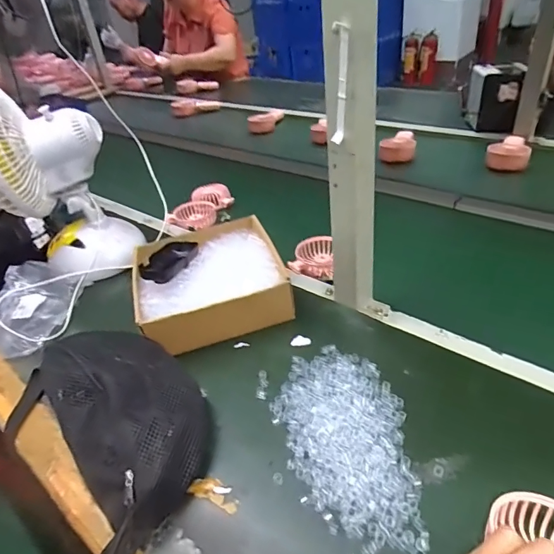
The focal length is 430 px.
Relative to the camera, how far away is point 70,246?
0.75 meters

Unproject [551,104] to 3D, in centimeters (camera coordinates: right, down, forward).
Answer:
(69.4, -43.7, 109.3)

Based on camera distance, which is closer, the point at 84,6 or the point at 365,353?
the point at 365,353

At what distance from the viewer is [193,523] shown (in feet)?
1.33

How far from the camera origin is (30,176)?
65.5cm

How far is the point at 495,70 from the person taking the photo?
3.564ft

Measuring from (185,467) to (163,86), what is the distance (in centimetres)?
215.1

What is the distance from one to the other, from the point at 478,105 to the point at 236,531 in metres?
1.17

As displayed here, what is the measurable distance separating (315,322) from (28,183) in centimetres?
48.0

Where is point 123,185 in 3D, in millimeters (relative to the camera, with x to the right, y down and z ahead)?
(-274, -162, 769)

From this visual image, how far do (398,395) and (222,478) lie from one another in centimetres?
20.9

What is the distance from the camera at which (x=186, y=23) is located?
2063mm

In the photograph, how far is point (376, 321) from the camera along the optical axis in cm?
58.9

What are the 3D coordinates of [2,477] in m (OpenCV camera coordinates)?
(-0.704, 0.514, 1.110)

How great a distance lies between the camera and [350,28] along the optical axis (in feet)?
1.37

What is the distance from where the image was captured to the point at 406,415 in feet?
1.51

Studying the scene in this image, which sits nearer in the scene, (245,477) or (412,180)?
(245,477)

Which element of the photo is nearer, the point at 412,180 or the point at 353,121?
the point at 353,121

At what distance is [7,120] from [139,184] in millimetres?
217

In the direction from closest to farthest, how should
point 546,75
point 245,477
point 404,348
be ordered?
point 245,477 → point 404,348 → point 546,75

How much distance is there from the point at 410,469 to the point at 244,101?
6.254 feet

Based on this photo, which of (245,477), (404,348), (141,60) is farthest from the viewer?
(141,60)

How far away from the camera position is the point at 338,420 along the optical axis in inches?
17.79
